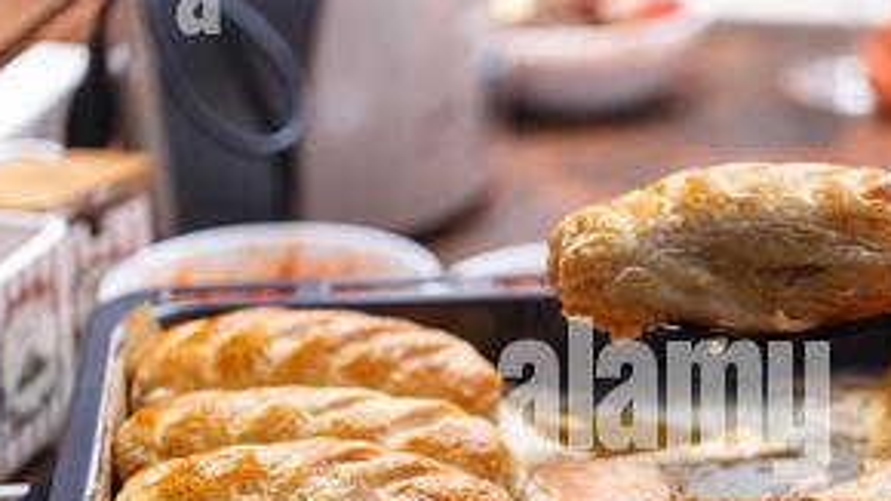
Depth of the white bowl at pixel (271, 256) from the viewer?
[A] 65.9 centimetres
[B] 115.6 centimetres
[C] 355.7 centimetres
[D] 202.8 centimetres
B
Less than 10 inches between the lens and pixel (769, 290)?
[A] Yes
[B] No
B
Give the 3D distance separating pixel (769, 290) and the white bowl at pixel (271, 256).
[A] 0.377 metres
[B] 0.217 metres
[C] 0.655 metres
A
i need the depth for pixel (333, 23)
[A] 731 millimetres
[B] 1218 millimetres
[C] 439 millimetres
B
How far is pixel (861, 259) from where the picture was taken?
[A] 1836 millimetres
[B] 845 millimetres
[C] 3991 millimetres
B
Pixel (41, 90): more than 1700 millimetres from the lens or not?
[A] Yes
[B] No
B
